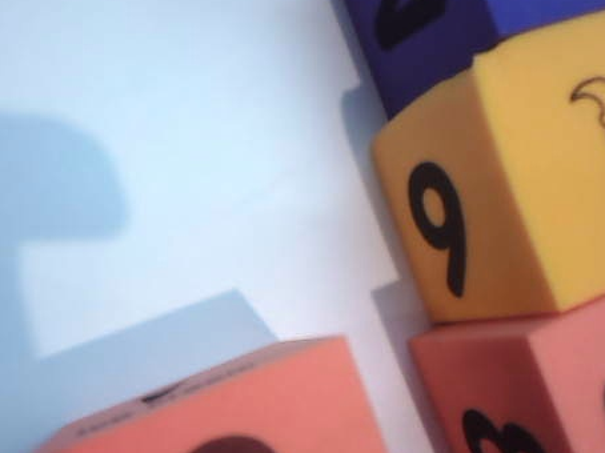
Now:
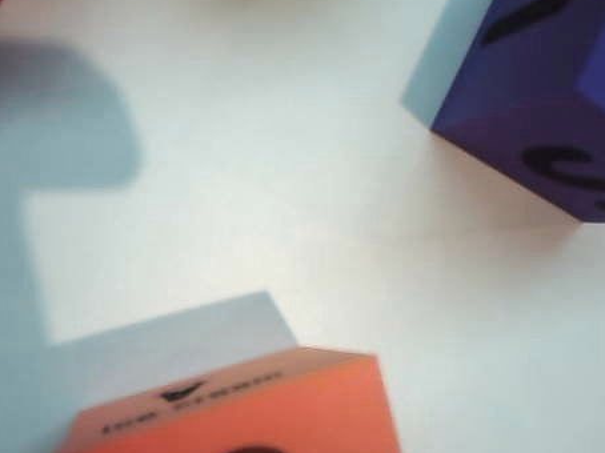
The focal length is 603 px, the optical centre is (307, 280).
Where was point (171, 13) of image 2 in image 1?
out of view
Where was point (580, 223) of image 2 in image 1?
out of view
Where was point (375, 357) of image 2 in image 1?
moved
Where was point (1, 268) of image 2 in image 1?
out of view
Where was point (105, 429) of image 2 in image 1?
on the gripper
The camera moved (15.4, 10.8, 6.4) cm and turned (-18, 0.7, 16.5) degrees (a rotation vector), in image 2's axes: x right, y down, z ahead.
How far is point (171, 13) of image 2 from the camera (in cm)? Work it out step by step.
Same point in image 1: out of view, so can't triangulate
Depth by eye ≈ 12.4 cm
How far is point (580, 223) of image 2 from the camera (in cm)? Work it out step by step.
Same point in image 1: out of view, so can't triangulate
Depth by eye ≈ 15.5 cm
